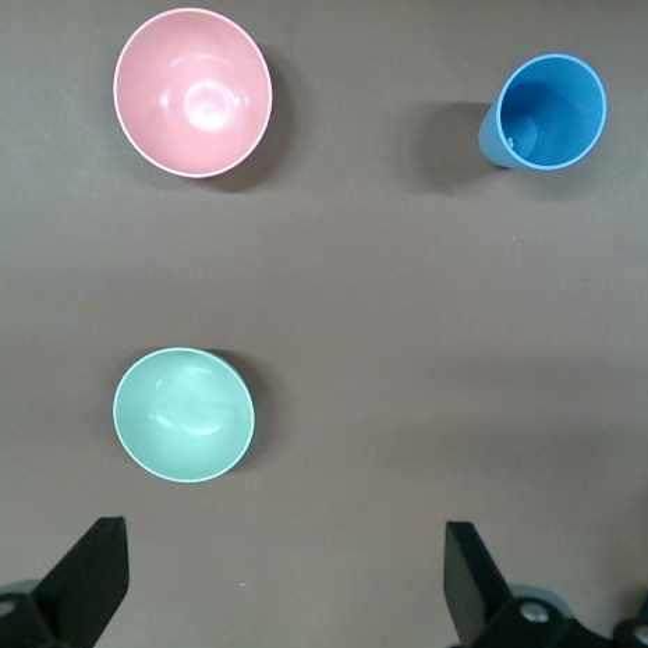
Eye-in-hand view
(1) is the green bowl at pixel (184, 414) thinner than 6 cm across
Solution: No
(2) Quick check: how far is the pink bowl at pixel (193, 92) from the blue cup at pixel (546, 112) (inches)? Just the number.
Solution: 12.7
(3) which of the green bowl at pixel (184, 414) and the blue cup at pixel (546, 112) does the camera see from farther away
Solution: green bowl
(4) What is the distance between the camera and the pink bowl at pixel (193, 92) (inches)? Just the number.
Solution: 19.6
